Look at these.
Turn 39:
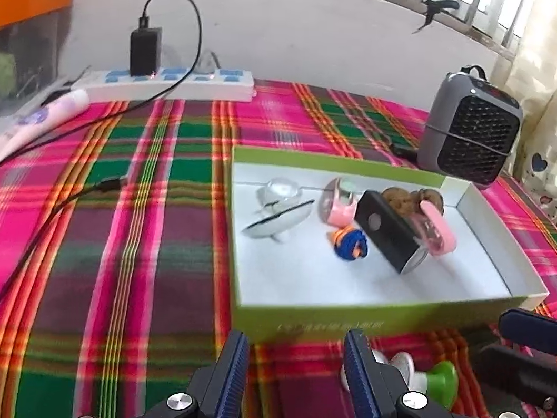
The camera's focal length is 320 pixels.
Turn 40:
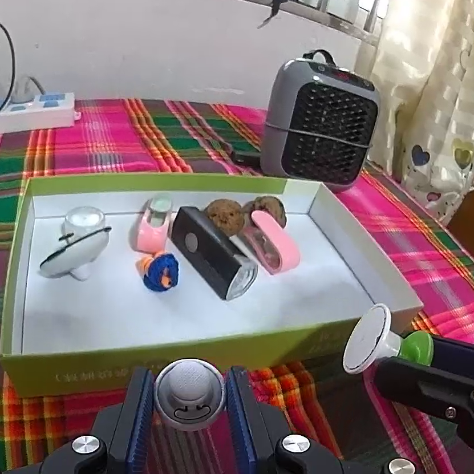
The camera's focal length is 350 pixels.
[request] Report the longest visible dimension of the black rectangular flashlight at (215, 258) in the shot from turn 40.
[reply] close to 2.7 inches
